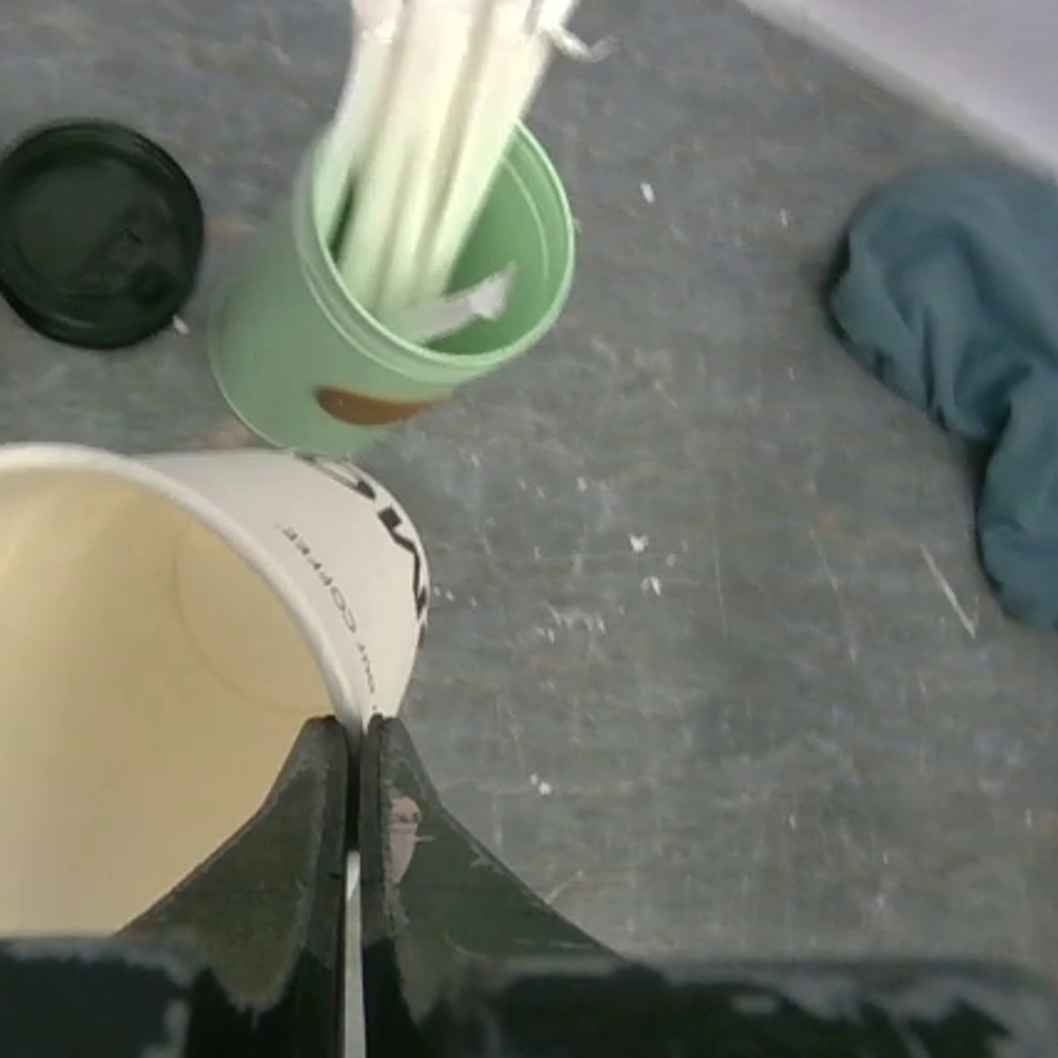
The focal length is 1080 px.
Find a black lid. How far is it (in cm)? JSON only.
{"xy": [98, 232], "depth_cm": 45.9}
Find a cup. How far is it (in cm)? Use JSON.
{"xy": [45, 669], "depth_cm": 18.5}
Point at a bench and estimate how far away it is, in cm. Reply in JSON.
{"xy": [694, 622], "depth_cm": 59.5}
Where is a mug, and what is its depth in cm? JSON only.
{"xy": [289, 329], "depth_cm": 41.3}
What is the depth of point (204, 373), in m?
0.506
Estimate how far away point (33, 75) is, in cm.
48.8
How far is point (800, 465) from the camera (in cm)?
63.2
